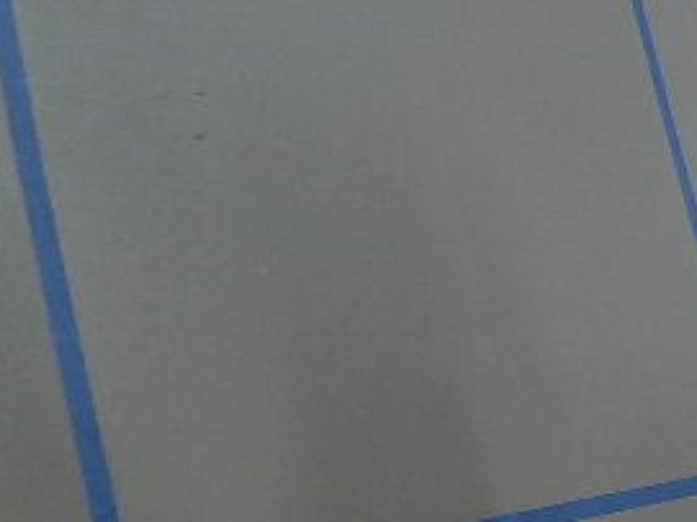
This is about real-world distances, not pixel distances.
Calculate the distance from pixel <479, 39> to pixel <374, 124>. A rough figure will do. 10 centimetres
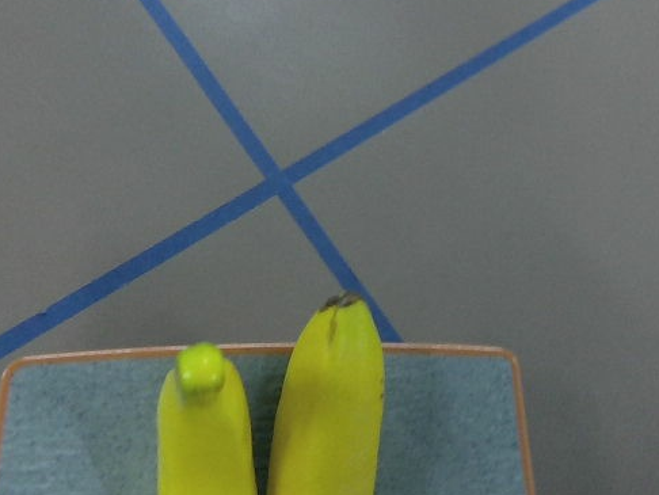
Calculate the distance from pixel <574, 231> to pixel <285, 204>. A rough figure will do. 17 centimetres
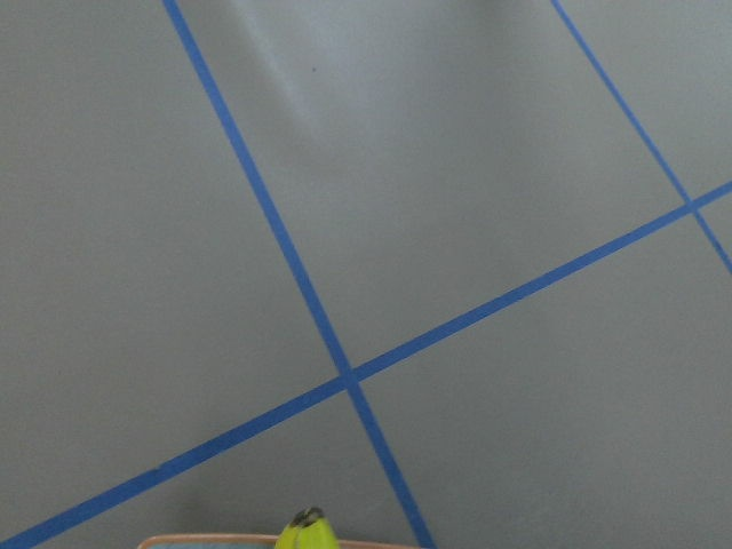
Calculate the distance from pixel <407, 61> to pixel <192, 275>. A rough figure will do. 28 centimetres
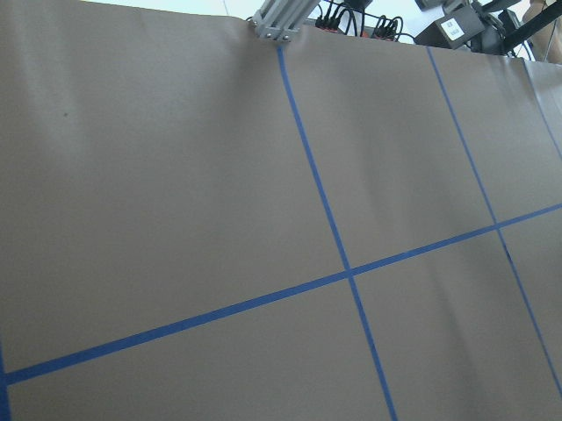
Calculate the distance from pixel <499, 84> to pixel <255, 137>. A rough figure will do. 73 centimetres
